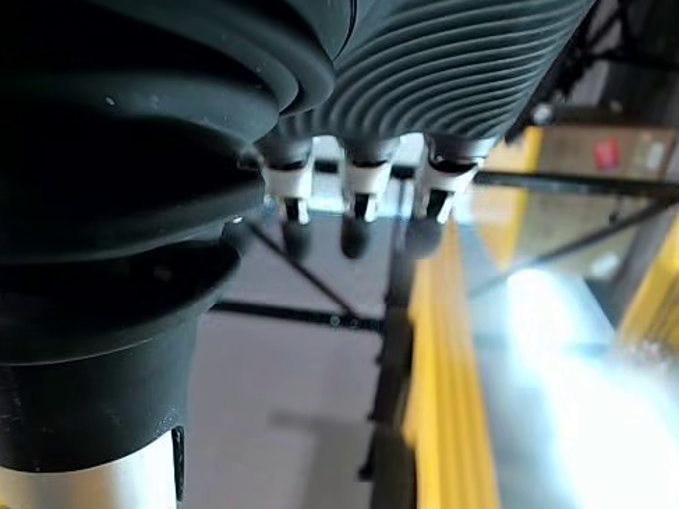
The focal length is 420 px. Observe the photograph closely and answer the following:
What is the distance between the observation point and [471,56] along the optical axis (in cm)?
9.6

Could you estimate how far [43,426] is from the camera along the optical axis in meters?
0.056

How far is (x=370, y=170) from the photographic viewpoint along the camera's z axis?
15.6 centimetres

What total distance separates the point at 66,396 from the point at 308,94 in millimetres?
62

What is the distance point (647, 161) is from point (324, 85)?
1.461 m

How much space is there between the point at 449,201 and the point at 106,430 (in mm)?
142

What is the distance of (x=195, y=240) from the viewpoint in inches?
2.55

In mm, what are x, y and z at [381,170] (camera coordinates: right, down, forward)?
(15, -30, 159)

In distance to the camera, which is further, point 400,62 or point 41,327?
point 400,62

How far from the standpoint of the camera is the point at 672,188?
0.919m

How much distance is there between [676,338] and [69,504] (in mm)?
894

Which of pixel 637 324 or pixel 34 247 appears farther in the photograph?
pixel 637 324

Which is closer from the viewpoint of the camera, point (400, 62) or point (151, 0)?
point (151, 0)

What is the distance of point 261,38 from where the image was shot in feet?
0.193

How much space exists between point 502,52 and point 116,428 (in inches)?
4.07

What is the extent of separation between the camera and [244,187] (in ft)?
0.216

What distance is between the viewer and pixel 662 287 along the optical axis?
0.786 meters

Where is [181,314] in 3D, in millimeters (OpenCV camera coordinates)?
(-23, 9, 59)

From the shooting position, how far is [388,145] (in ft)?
0.465

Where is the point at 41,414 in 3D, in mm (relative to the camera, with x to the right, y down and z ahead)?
(-43, 23, 55)

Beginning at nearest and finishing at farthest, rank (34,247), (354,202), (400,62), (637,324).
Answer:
(34,247), (400,62), (354,202), (637,324)

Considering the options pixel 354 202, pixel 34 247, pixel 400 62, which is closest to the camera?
pixel 34 247
